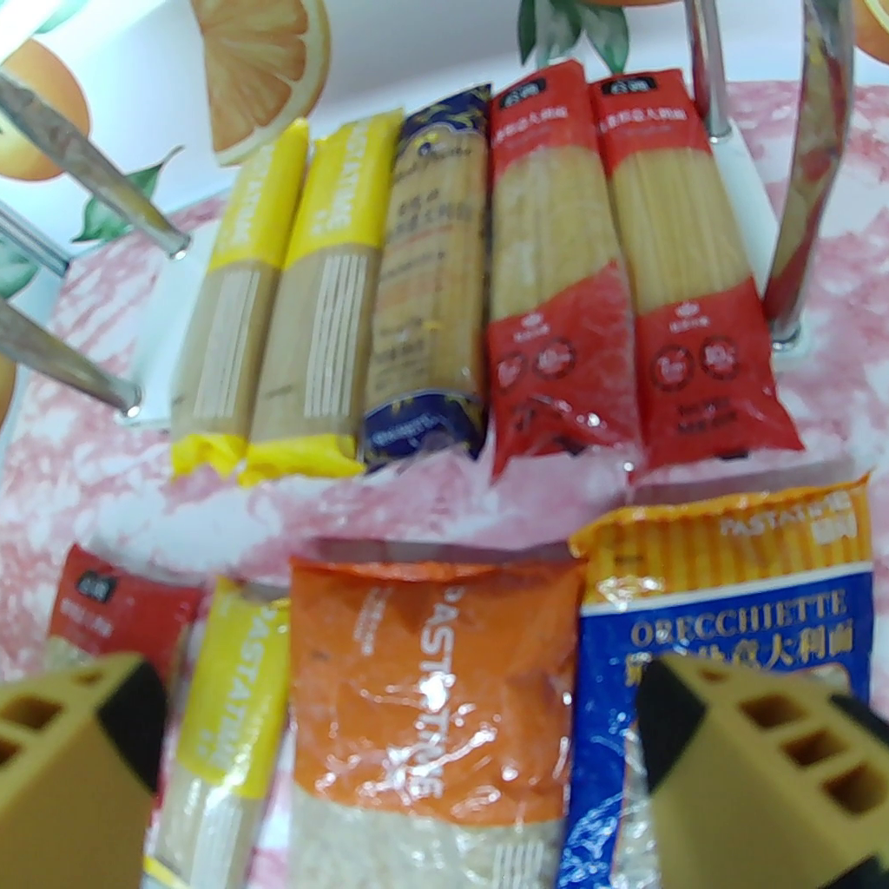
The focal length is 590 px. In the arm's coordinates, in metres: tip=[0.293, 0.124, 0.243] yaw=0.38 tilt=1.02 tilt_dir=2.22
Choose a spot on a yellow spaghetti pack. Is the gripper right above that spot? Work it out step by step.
Yellow spaghetti pack: pixel (224, 340)
Going straight down, the gripper lands at: (574, 693)
Error right in the picture ≈ -0.180 m
Error up in the picture ≈ 0.215 m
Picture right, in the arm's axes = (cos(yaw), sin(yaw)) = (cos(0.38), sin(0.38)) = (0.929, 0.371)
Picture up, in the arm's axes = (-sin(yaw), cos(yaw)) = (-0.371, 0.929)
Move = error right × picture right + error up × picture up = -0.180 × (0.929, 0.371) + 0.215 × (-0.371, 0.929) = (-0.247, 0.133) m
Goal = tip + move = (0.293, 0.124) + (-0.247, 0.133) = (0.046, 0.257) m
Distance to move = √((-0.247)² + 0.133²) = 0.281 m
Lined up (within 0.02 m)? 0.281 ≥ 0.02, so no
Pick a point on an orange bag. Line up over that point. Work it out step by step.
Orange bag: pixel (432, 659)
Going straight down, the gripper lands at: (574, 693)
Error right in the picture ≈ -0.068 m
Error up in the picture ≈ 0.024 m
Picture right, in the arm's axes = (cos(yaw), sin(yaw)) = (cos(0.38), sin(0.38)) = (0.929, 0.371)
Picture up, in the arm's axes = (-sin(yaw), cos(yaw)) = (-0.371, 0.929)
Move = error right × picture right + error up × picture up = -0.068 × (0.929, 0.371) + 0.024 × (-0.371, 0.929) = (-0.072, -0.003) m
Goal = tip + move = (0.293, 0.124) + (-0.072, -0.003) = (0.221, 0.121) m
Distance to move = √((-0.072)² + (-0.003)²) = 0.072 m
Already lined up (within 0.02 m)? 0.072 ≥ 0.02, so no
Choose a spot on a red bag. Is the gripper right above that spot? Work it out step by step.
Red bag: pixel (560, 359)
Going straight down, the gripper lands at: (574, 693)
Error right in the picture ≈ 0.020 m, after correcting for the viewing angle (in raw pixels, the point is left of the landing spot)
Error up in the picture ≈ 0.143 m
Picture right, in the arm's axes = (cos(yaw), sin(yaw)) = (cos(0.38), sin(0.38)) = (0.929, 0.371)
Picture up, in the arm's axes = (-sin(yaw), cos(yaw)) = (-0.371, 0.929)
Move = error right × picture right + error up × picture up = 0.020 × (0.929, 0.371) + 0.143 × (-0.371, 0.929) = (-0.034, 0.140) m
Goal = tip + move = (0.293, 0.124) + (-0.034, 0.140) = (0.259, 0.264) m
Distance to move = √((-0.034)² + 0.140²) = 0.144 m
Lined up (within 0.02 m)? 0.144 ≥ 0.02, so no
